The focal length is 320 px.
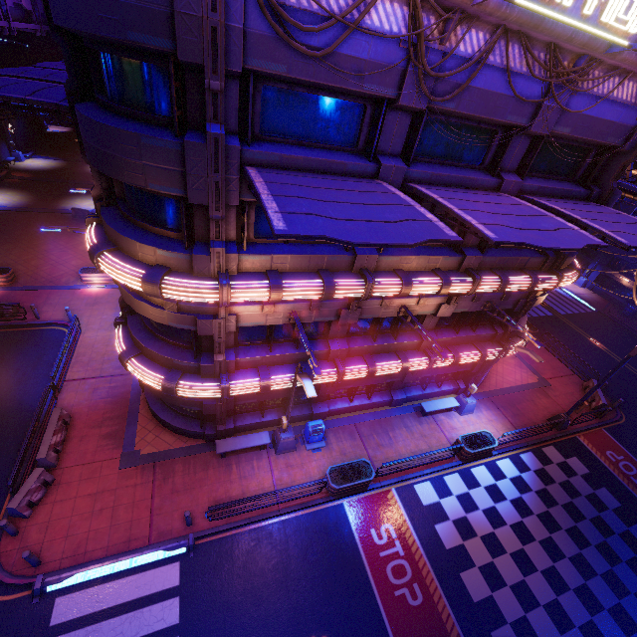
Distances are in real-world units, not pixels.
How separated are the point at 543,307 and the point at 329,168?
3378cm

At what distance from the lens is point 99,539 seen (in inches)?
466

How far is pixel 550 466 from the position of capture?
18.1 meters

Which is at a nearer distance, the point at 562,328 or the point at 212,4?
the point at 212,4

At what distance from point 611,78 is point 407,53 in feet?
23.4

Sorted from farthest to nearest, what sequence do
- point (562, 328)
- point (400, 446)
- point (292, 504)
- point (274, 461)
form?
point (562, 328)
point (400, 446)
point (274, 461)
point (292, 504)

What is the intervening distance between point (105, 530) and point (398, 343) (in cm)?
1425

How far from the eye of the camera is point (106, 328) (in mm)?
20078

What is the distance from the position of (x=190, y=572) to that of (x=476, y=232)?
48.5ft

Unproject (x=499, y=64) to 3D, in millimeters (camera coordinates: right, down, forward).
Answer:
(4865, -6849, 8578)

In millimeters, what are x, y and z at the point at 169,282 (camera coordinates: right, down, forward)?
(-4380, -1069, 9375)

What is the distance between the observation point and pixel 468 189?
35.5 feet

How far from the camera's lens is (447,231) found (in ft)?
22.9

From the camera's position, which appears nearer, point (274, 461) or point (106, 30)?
point (106, 30)

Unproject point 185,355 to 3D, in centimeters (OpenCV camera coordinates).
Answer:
(-518, 146, 1242)

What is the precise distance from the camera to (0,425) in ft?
47.9

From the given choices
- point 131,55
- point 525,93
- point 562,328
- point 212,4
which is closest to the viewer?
point 212,4

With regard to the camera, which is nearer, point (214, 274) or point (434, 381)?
point (214, 274)

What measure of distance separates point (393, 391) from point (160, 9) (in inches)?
714

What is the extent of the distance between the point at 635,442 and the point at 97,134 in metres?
31.7

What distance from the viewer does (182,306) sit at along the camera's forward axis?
10828mm

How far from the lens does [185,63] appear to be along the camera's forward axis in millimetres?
6832

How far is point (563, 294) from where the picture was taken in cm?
3691
